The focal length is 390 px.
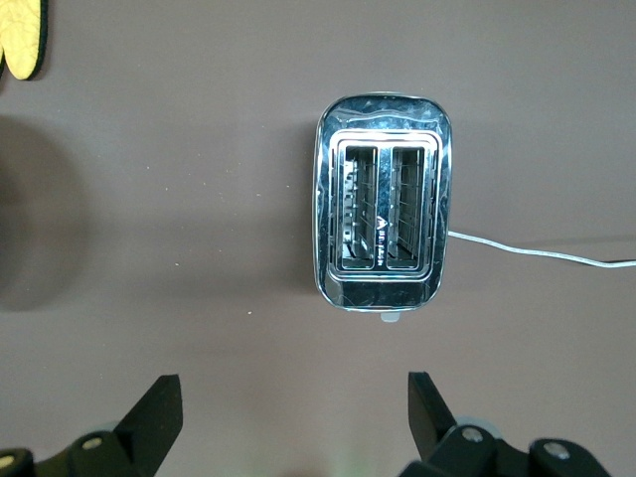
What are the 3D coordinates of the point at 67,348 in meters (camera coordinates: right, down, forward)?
(-0.426, 0.182, 0.640)

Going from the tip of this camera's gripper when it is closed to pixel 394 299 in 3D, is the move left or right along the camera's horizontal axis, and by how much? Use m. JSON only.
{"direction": "right", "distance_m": 0.097}

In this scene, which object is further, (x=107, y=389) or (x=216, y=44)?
(x=107, y=389)

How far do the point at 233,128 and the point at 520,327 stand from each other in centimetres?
57.5

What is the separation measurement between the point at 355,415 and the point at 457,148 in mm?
484

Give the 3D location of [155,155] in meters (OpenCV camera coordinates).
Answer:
(-0.254, -0.130, 0.590)

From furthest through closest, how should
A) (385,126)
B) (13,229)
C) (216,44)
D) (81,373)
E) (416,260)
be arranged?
1. (81,373)
2. (13,229)
3. (216,44)
4. (416,260)
5. (385,126)

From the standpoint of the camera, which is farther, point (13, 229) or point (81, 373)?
point (81, 373)

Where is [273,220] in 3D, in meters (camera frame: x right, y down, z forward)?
(-0.074, -0.032, 0.611)

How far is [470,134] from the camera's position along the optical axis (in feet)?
1.95

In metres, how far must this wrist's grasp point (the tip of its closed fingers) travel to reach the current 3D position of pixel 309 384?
0.53

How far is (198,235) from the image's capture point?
24.11 inches

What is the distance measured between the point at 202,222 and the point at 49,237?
9.72 inches

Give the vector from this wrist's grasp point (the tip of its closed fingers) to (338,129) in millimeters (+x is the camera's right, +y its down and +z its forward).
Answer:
(30, -179, 250)

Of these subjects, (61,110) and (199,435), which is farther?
(199,435)

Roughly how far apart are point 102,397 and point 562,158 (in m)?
0.86

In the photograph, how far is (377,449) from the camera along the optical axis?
0.69 metres

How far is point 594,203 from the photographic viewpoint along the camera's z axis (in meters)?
0.62

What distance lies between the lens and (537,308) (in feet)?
2.12

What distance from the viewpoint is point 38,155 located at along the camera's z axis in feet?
1.93

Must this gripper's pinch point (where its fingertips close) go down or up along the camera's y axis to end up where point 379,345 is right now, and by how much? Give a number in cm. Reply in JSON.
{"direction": "down", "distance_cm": 11.9}

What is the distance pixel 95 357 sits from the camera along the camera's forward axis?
64.4 cm

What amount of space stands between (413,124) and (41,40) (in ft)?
1.82

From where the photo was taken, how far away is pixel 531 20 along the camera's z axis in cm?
56.7

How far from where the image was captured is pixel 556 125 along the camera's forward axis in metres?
0.59

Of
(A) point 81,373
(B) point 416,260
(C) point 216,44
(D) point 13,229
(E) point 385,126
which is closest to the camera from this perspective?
(E) point 385,126

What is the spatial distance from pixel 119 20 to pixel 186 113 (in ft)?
0.53
